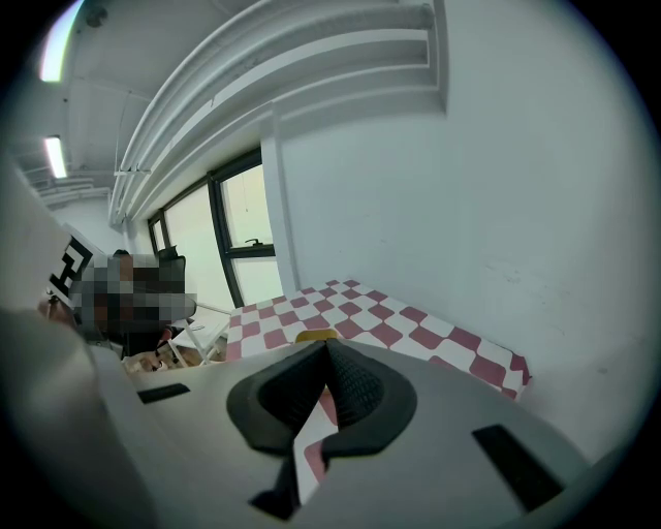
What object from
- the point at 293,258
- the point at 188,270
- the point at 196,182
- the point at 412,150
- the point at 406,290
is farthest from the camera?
the point at 188,270

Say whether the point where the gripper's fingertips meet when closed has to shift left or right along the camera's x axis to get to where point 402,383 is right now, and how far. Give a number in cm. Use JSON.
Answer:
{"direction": "right", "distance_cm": 3.6}

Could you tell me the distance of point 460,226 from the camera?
1.987 feet

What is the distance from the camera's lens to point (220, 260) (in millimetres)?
1566

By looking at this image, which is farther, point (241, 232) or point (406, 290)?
point (241, 232)

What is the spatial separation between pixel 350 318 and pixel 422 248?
52.1 centimetres

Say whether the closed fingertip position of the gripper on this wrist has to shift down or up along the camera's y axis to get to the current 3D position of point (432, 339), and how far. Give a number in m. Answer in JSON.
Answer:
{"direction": "down", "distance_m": 0.149}

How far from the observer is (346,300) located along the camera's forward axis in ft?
2.02

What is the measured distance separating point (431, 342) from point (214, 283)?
7.352 ft

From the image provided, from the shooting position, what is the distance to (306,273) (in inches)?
37.93

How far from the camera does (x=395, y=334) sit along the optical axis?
393 millimetres

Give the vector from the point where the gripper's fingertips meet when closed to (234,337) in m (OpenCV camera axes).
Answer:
(-0.302, 0.195, 0.336)

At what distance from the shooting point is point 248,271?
1.49 metres

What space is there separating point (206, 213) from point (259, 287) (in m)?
1.06

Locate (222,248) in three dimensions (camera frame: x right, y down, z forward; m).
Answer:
(-1.106, -0.145, 1.447)

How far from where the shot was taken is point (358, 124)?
0.63 metres

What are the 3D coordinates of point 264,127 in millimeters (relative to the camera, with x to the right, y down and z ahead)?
(-381, -808, 725)

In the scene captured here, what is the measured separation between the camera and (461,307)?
0.66 metres

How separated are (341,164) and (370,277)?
616 millimetres

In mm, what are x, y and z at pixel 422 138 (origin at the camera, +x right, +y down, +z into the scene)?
(450, -589, 562)

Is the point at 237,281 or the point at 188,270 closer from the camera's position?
the point at 237,281

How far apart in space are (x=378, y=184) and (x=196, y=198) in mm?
1999

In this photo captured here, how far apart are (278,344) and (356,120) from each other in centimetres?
102.7

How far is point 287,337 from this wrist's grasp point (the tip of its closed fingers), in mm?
392

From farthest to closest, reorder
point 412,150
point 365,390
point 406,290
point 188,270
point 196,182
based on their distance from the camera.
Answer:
point 188,270, point 196,182, point 406,290, point 412,150, point 365,390

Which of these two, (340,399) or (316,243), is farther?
(316,243)

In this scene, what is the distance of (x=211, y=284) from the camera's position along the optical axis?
5.847 feet
